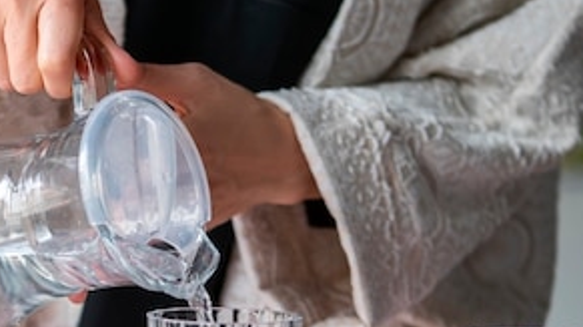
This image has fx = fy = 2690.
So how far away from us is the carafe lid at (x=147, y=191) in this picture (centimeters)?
It's roughly 134.5 centimeters from the lens.
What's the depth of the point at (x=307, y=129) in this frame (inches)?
Estimated at 68.8 inches.
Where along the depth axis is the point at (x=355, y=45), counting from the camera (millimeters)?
Looks like 1887 millimeters.
